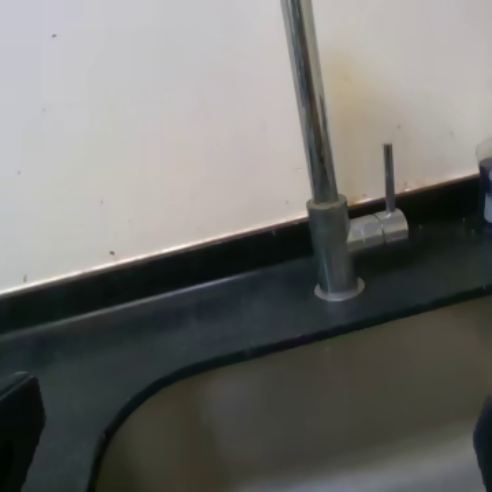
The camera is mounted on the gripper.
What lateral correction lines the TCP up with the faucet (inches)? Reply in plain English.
Should be 3.0 inches to the right.

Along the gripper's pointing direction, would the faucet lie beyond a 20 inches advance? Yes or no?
no

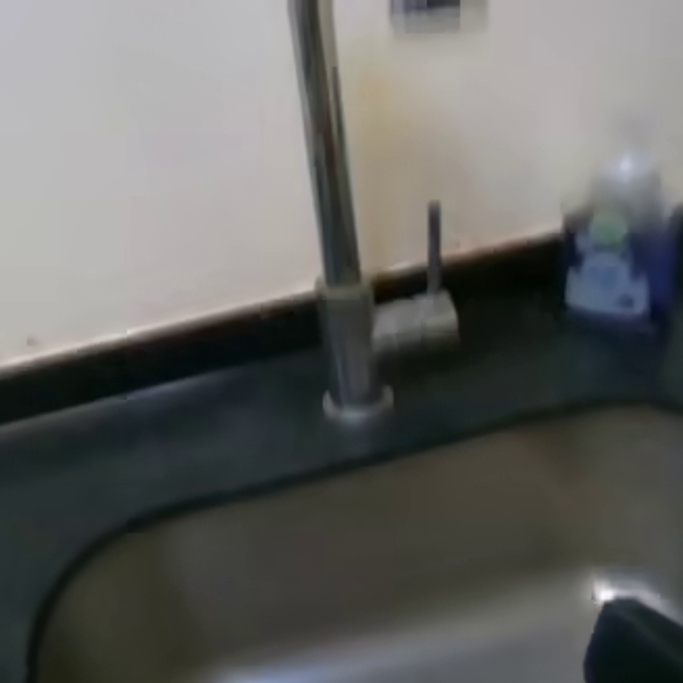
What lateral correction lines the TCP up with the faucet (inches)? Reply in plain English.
Should be 2.6 inches to the right.

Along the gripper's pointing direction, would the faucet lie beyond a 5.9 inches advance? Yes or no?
yes

